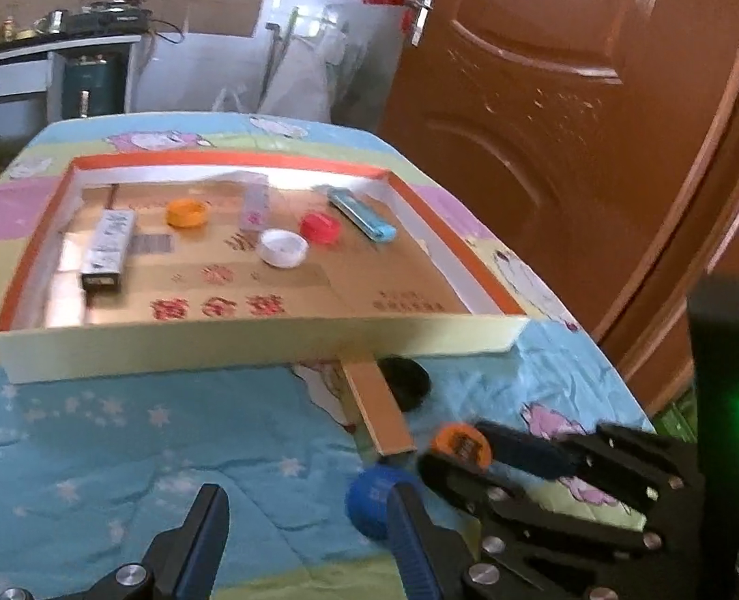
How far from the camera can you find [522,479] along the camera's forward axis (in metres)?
0.194

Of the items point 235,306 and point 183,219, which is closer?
point 235,306

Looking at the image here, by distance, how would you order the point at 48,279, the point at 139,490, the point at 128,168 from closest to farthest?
the point at 139,490, the point at 48,279, the point at 128,168

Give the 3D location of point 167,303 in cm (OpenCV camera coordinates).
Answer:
(-11.0, -0.1, 21.2)

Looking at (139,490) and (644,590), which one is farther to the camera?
(139,490)

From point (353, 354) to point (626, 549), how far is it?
14.8 centimetres

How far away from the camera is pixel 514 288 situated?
372mm

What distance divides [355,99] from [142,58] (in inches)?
35.87

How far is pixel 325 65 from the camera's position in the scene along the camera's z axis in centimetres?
131.9

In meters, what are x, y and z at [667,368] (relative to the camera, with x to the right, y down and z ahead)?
(0.467, 0.075, 0.526)

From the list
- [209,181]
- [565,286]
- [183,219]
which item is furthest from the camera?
[565,286]

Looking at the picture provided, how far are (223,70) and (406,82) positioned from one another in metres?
1.175

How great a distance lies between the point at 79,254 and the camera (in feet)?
0.727

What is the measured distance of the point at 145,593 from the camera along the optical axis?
57 mm

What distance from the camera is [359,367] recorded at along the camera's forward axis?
7.77 inches

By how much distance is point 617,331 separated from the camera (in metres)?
0.605

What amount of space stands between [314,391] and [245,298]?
7.3 cm

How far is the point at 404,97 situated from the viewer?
1027mm

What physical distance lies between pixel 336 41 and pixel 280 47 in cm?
63.2

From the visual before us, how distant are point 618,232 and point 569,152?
0.534ft

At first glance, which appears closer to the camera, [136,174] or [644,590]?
[644,590]

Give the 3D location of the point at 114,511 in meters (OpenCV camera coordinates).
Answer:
(-0.093, 0.075, 0.118)

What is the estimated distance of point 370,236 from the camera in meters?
0.332
